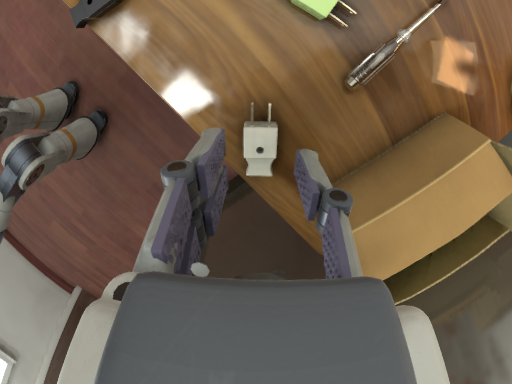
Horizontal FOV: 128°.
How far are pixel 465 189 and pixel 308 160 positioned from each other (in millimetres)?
116

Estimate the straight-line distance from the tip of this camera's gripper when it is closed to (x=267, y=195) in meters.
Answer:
0.08

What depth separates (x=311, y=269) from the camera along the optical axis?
329 millimetres

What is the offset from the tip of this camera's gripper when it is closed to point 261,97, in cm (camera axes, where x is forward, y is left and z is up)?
(3.0, -0.2, 6.1)

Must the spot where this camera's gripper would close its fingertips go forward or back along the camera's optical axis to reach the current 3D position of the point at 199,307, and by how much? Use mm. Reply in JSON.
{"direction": "back", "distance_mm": 113}

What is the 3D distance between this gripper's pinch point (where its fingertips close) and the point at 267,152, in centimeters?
4.3

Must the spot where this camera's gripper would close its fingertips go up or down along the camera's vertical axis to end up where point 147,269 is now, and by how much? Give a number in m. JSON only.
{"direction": "down", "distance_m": 0.032}

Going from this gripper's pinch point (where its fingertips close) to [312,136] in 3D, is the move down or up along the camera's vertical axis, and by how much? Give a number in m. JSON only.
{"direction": "up", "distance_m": 0.035}

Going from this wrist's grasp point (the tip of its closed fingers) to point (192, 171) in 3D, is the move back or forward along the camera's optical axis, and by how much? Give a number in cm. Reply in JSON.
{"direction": "back", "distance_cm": 4.1}

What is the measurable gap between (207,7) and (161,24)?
0.04 meters

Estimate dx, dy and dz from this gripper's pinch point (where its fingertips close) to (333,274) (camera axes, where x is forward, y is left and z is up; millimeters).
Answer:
(-58, -25, -39)

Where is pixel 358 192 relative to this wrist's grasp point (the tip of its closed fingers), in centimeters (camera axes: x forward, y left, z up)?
(4.1, -8.1, -1.1)

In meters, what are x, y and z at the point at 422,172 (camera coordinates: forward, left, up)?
(0.138, -0.124, 0.014)

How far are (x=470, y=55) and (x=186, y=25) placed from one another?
25.1 centimetres

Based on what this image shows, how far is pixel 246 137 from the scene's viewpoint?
164mm

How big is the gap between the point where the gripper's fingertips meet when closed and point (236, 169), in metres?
0.07

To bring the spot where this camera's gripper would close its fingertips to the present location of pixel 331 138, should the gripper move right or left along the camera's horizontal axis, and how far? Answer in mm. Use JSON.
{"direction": "right", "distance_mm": 60}

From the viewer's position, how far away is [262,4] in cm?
12.1

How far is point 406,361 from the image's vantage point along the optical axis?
0.01m

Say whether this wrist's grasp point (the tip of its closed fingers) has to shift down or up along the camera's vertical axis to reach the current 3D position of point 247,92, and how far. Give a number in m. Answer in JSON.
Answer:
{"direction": "up", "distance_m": 0.064}
